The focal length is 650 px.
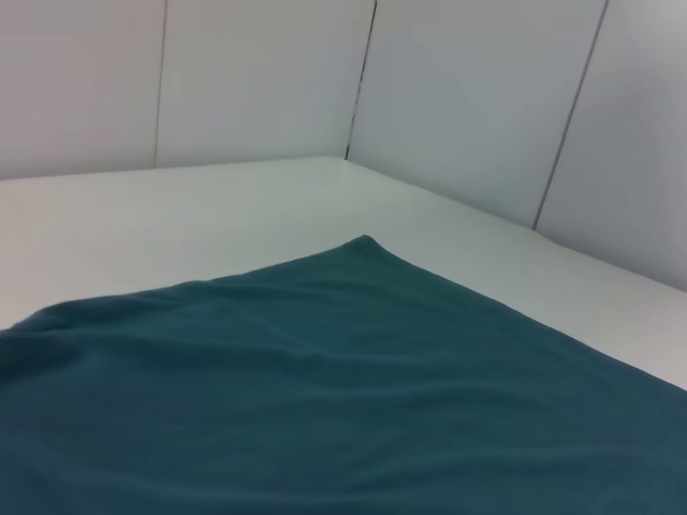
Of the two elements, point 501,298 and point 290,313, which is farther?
point 501,298

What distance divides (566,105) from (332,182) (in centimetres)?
35.1

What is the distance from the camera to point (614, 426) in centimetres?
47.2

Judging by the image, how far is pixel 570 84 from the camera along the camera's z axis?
88.7 centimetres

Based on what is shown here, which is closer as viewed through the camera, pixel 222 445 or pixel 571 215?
pixel 222 445

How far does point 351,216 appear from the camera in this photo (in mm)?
850

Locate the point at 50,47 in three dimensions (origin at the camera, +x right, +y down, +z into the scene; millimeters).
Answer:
(-340, -241, 747)

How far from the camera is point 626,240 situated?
2.846 ft

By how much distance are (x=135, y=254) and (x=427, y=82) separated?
2.004 ft

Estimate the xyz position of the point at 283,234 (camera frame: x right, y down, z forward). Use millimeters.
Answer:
(-75, -28, 734)

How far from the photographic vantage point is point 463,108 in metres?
1.01

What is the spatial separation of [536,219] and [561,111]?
155mm

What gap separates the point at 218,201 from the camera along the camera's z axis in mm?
805

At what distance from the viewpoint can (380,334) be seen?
539 mm

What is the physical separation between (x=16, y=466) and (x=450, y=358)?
31.5 centimetres

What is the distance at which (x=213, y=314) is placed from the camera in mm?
511

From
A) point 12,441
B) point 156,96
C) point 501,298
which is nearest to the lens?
point 12,441

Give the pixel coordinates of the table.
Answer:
(215,203)
